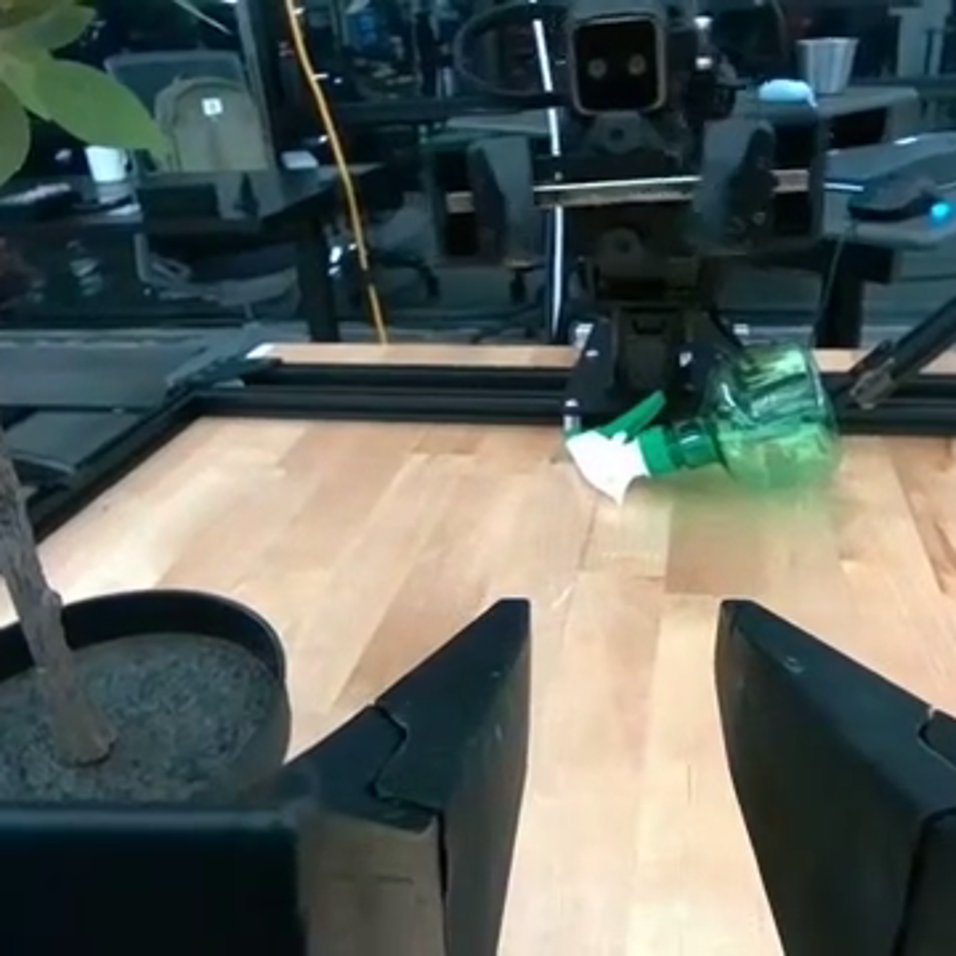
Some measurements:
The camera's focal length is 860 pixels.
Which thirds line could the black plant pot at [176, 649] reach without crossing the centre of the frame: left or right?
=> Left
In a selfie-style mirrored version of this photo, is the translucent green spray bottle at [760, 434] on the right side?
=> No
